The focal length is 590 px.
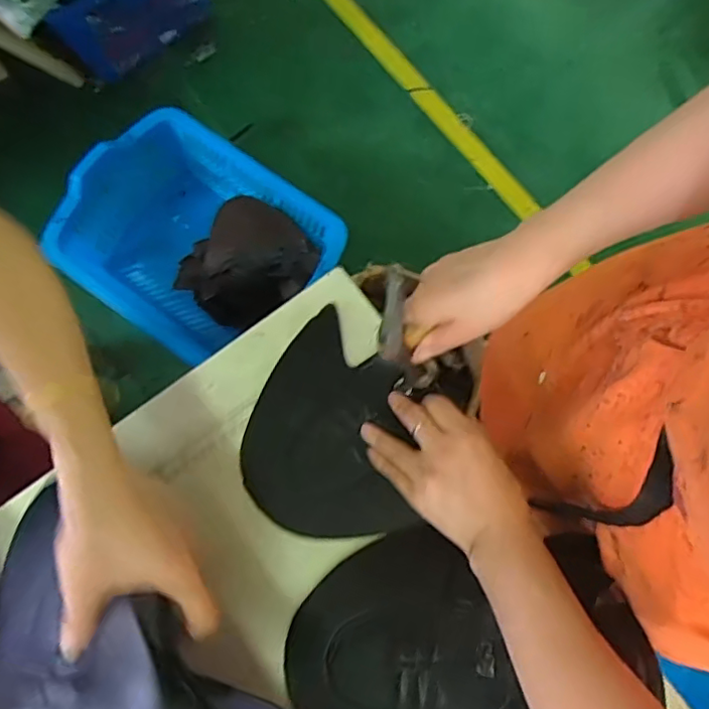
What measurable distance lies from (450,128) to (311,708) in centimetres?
126.0

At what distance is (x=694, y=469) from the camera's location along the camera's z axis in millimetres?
263

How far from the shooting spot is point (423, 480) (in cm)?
45.5

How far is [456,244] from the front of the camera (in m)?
1.40

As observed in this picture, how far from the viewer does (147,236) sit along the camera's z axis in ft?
4.15

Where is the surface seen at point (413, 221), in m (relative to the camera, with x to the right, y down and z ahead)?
(0.140, -0.318, 1.403)

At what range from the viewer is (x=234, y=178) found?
124.9 cm

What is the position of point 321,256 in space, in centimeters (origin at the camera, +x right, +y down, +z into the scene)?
(-6.7, -20.1, 120.7)

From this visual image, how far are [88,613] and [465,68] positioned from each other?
1.40 meters

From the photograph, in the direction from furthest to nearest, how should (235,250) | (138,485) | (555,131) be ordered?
1. (555,131)
2. (235,250)
3. (138,485)

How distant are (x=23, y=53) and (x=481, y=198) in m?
1.02

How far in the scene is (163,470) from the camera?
0.52 metres

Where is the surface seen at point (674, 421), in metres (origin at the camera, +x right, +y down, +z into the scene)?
(0.161, 0.034, 0.296)

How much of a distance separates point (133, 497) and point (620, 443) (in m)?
0.32

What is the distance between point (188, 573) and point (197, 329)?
0.94 metres

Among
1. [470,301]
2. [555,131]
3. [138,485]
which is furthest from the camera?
[555,131]

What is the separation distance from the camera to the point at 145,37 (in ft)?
4.28

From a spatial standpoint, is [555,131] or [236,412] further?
[555,131]

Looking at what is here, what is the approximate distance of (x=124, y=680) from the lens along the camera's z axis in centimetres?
34.9

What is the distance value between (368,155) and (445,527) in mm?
1116

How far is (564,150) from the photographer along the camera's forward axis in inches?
52.12

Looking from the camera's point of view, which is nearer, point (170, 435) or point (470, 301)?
point (470, 301)

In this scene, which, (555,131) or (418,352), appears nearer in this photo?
(418,352)
